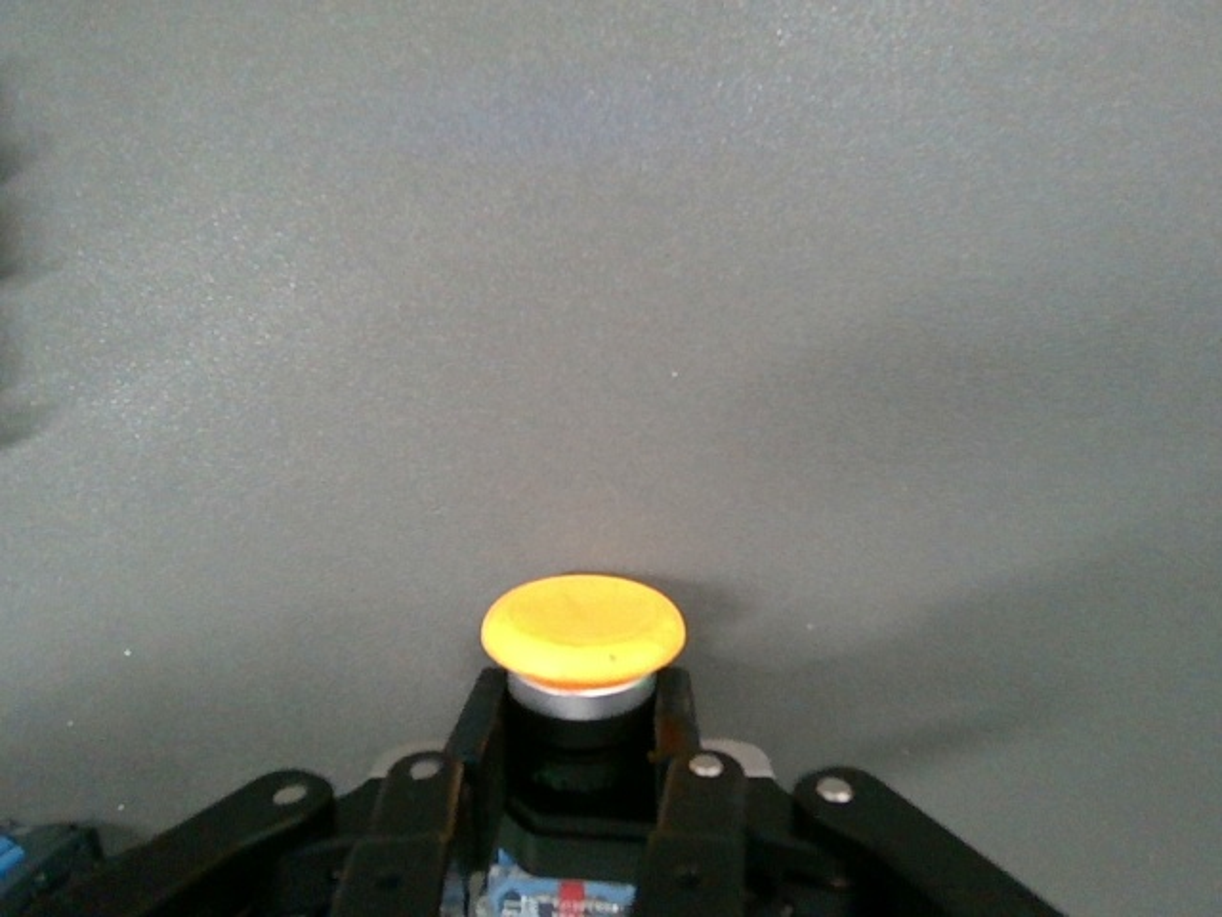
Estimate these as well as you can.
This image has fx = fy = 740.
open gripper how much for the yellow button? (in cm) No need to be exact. approximately 4 centimeters
